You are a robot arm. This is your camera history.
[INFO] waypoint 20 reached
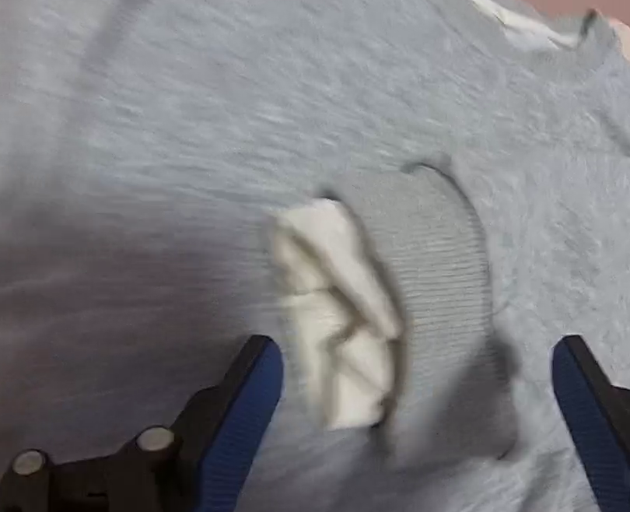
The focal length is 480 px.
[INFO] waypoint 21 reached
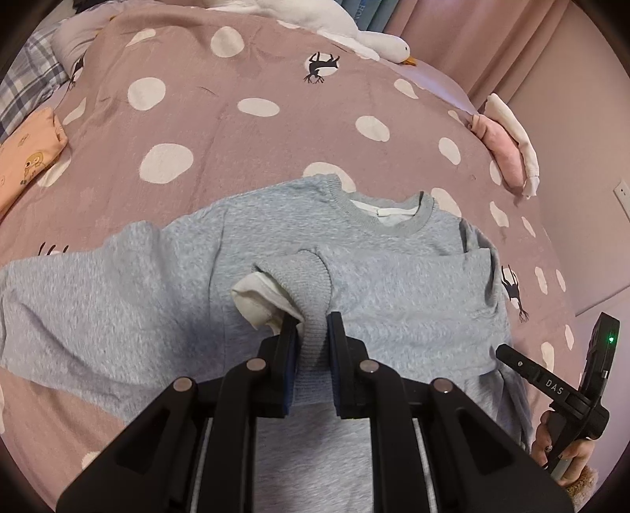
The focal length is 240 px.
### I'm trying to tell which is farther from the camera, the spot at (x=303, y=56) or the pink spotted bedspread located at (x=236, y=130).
spot at (x=303, y=56)

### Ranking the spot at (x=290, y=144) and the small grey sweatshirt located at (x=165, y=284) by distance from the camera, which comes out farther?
spot at (x=290, y=144)

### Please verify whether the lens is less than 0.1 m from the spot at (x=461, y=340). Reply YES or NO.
NO

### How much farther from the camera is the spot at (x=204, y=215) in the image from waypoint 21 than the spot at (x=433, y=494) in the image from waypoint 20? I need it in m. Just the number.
0.057

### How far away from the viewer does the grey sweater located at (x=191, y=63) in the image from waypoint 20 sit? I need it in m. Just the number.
0.136

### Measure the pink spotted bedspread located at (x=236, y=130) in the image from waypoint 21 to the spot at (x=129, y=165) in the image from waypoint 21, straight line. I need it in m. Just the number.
0.138

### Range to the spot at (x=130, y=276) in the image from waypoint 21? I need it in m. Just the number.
0.128

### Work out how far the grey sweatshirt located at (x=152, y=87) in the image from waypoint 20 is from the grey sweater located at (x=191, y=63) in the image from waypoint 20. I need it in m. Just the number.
0.015

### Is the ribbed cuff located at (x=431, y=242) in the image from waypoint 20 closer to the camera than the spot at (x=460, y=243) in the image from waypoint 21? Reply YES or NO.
YES

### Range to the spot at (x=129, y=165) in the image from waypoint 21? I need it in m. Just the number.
0.193

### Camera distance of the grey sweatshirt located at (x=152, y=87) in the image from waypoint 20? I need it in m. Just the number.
0.129

